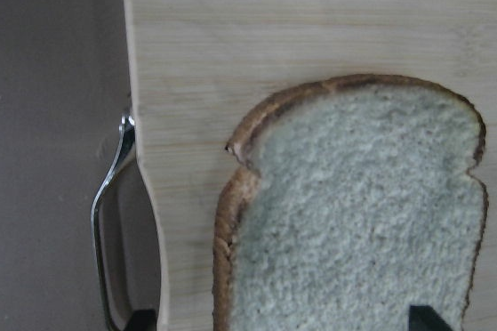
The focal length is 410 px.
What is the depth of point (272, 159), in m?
0.138
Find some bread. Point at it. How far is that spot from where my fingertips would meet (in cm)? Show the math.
Where the fingertips would meet: pixel (279, 316), depth ≈ 16.0 cm
Bread: pixel (350, 216), depth ≈ 14.8 cm
Ahead = object depth − fingertip depth = 14.8 − 16.0 = -1.2 cm
Right of the fingertips ≈ 2.5 cm
Down from the fingertips ≈ -4.0 cm
Distance = √(ahead² + right² + down²) = √((-1.2)² + 2.5² + (-4.0)²) = 4.9 cm
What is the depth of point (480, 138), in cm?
15.0
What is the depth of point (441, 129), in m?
0.145
